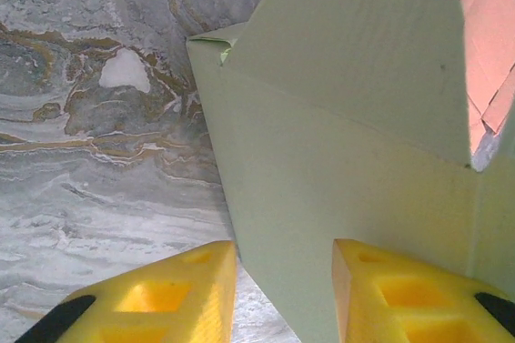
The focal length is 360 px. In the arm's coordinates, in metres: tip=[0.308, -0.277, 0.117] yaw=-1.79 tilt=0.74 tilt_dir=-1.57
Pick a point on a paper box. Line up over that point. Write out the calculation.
Paper box: pixel (334, 95)
Where the gripper would land: (137, 153)
Gap right in the picture ≈ 0.016 m
Gap up in the picture ≈ 0.042 m
Picture right, in the arm's axes = (cos(yaw), sin(yaw)) = (cos(-1.79), sin(-1.79)) = (-0.217, -0.976)
Picture up, in the arm's axes = (-sin(yaw), cos(yaw)) = (0.976, -0.217)
Move = gap right * picture right + gap up * picture up = 0.016 * (-0.217, -0.976) + 0.042 * (0.976, -0.217) = (0.038, -0.025) m
Target = tip + move = (0.308, -0.277) + (0.038, -0.025) = (0.346, -0.302) m
Length of the move = sqrt(0.038^2 + (-0.025)^2) = 0.045 m
Lined up to begin with (within 0.02 m)? 0.045 >= 0.02, so no
